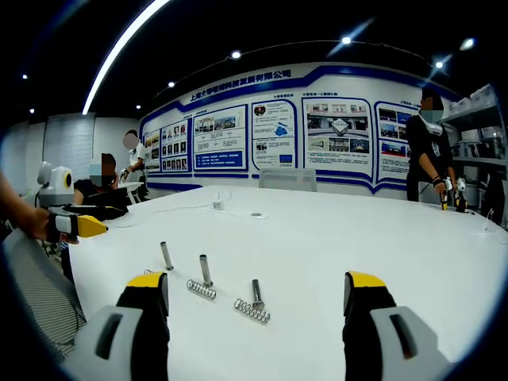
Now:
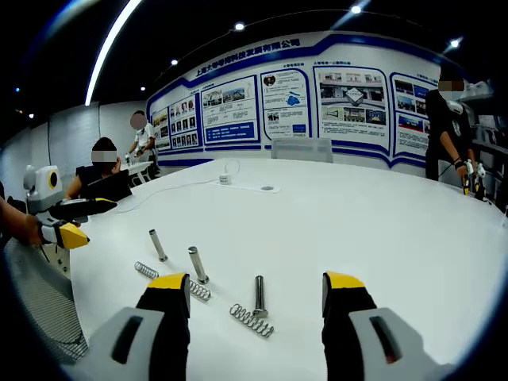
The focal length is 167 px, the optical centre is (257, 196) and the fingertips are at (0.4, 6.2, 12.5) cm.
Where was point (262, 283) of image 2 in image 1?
[258, 284]
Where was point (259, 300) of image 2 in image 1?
[256, 296]
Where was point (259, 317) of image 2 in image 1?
[258, 308]
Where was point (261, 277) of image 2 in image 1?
[257, 280]
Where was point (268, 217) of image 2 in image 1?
[259, 237]
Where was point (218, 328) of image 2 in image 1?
[224, 320]
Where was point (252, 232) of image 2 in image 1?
[246, 249]
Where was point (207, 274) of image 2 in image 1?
[211, 279]
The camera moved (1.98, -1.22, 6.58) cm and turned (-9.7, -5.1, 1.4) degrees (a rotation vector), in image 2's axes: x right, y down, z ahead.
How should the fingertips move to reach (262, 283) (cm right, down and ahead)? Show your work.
In image 1: (258, 284)
Lens distortion: small
With the camera's turn undone = (258, 284) rotated by (9.7, 5.1, -1.4) degrees = (274, 251)
Shift in y = 251 - 283 = -32 px
Pixels from centre = 251 - 196 = 55 px
Depth = (focal length * move down - pixels from centre * move ahead) / shift = (167 * (-1.22) - 55 * 6.58) / (-32) = (-203.74 - 361.9) / (-32) = -565.64 / (-32) = 17.7 cm
Right of the camera ~ 0.6 cm
Down from the camera ~ 10.2 cm
From the fingertips = (right, down, depth) - fingertips = (0.6, 10.2, 17.7) - (0.4, 6.2, 12.5) = (0.2, 4.0, 5.2) cm
Between the fingers? no
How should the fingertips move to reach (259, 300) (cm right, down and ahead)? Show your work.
In image 1: (256, 296)
Lens distortion: significant, but it mostly cancels in the depth
With the camera's turn undone = (256, 296) rotated by (9.7, 5.1, -1.4) degrees = (272, 261)
Shift in y = 261 - 300 = -39 px
Pixels from centre = 261 - 196 = 65 px
Depth = (focal length * move down - pixels from centre * move ahead) / shift = (167 * (-1.22) - 65 * 6.58) / (-39) = (-203.74 - 427.7) / (-39) = -631.44 / (-39) = 16.2 cm
Right of the camera ~ 0.2 cm
Down from the camera ~ 11.7 cm
From the fingertips = (right, down, depth) - fingertips = (0.2, 11.7, 16.2) - (0.4, 6.2, 12.5) = (-0.2, 5.5, 3.7) cm
Between the fingers? no
